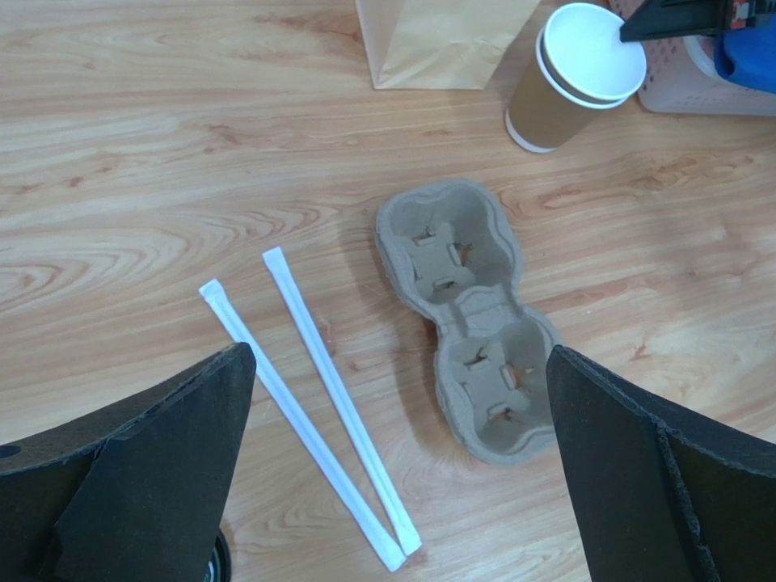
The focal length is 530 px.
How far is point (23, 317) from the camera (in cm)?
34.2
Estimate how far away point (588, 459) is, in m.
0.117
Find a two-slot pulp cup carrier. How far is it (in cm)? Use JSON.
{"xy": [467, 322], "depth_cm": 37.8}
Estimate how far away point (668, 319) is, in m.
0.491
